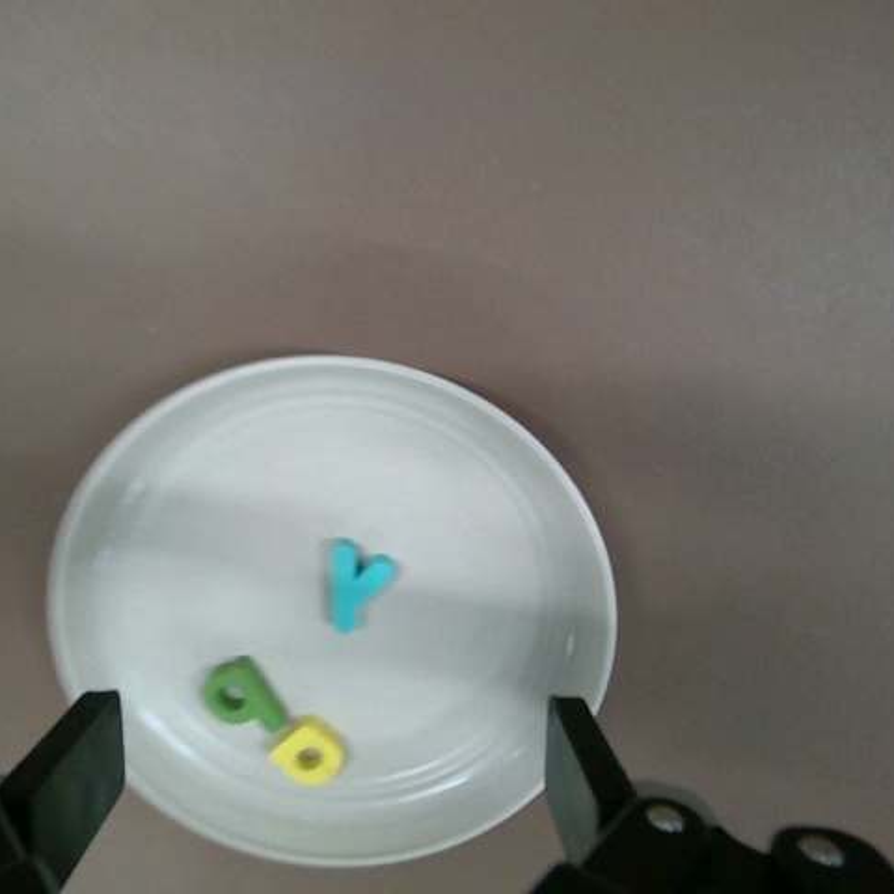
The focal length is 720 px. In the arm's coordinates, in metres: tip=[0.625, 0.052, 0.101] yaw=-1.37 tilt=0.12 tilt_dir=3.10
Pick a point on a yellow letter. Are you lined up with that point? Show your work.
Yellow letter: at (308, 751)
Going straight down, the gripper lands at: (364, 546)
Error right in the image ≈ -0.024 m
Error up in the image ≈ -0.090 m
Image right, in the arm's axes = (cos(yaw), sin(yaw)) = (cos(-1.37), sin(-1.37)) = (0.199, -0.980)
Image up, in the arm's axes = (-sin(yaw), cos(yaw)) = (0.980, 0.199)
Move = error right · image right + error up · image up = -0.024 · (0.199, -0.980) + (-0.090) · (0.980, 0.199) = (-0.093, 0.006) m
Target = tip + move = (0.625, 0.052) + (-0.093, 0.006) = (0.532, 0.058) m
Distance to move = √((-0.093)² + 0.006²) = 0.093 m
Lined up (within 0.02 m)? 0.093 ≥ 0.02, so no
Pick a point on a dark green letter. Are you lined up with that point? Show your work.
Dark green letter: at (241, 693)
Going straight down, the gripper lands at: (364, 546)
Error right in the image ≈ -0.050 m
Error up in the image ≈ -0.064 m
Image right, in the arm's axes = (cos(yaw), sin(yaw)) = (cos(-1.37), sin(-1.37)) = (0.199, -0.980)
Image up, in the arm's axes = (-sin(yaw), cos(yaw)) = (0.980, 0.199)
Move = error right · image right + error up · image up = -0.050 · (0.199, -0.980) + (-0.064) · (0.980, 0.199) = (-0.073, 0.036) m
Target = tip + move = (0.625, 0.052) + (-0.073, 0.036) = (0.552, 0.088) m
Distance to move = √((-0.073)² + 0.036²) = 0.081 m
Lined up (within 0.02 m)? 0.081 ≥ 0.02, so no
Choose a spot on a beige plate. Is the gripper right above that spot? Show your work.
Beige plate: at (198, 503)
Going straight down, the gripper lands at: (364, 546)
Error right in the image ≈ -0.060 m
Error up in the image ≈ 0.017 m
Image right, in the arm's axes = (cos(yaw), sin(yaw)) = (cos(-1.37), sin(-1.37)) = (0.199, -0.980)
Image up, in the arm's axes = (-sin(yaw), cos(yaw)) = (0.980, 0.199)
Move = error right · image right + error up · image up = -0.060 · (0.199, -0.980) + 0.017 · (0.980, 0.199) = (0.005, 0.062) m
Target = tip + move = (0.625, 0.052) + (0.005, 0.062) = (0.630, 0.114) m
Distance to move = √(0.005² + 0.062²) = 0.062 m
Lined up (within 0.02 m)? 0.062 ≥ 0.02, so no
